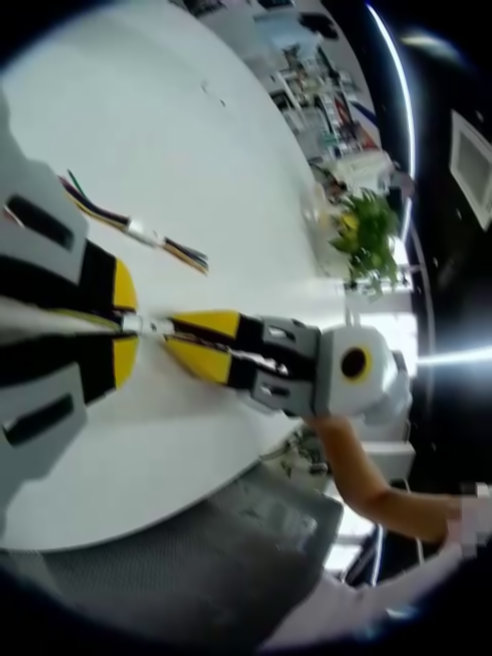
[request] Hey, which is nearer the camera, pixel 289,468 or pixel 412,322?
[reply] Pixel 289,468.
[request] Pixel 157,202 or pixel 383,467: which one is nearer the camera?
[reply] Pixel 157,202.
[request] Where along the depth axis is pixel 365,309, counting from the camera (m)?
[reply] 4.62 metres.
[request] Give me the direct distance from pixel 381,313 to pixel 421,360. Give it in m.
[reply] 1.58 metres.
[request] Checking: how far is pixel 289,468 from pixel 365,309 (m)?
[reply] 3.94 metres.
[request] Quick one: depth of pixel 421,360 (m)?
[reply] 3.74 metres.
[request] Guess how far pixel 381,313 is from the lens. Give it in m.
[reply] 4.44 metres.
